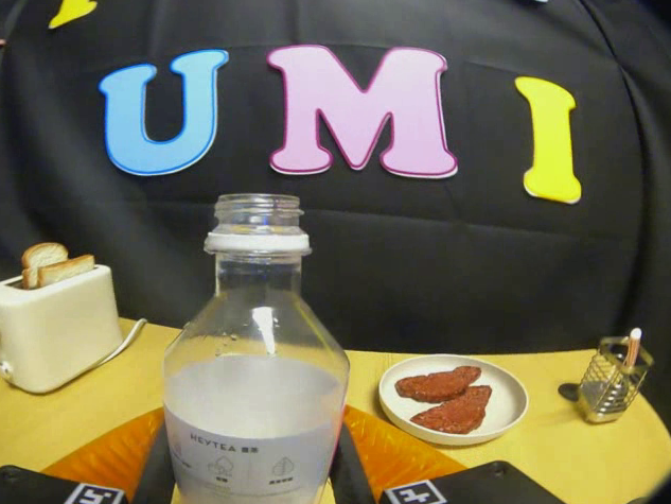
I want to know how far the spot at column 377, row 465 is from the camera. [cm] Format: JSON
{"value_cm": 9.2}
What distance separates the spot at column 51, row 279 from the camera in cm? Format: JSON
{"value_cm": 35.7}
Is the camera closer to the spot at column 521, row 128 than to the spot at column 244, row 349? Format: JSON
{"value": false}
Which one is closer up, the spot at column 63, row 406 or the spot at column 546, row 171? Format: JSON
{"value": "spot at column 63, row 406"}
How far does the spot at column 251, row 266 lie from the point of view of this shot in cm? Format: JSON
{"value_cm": 10.0}
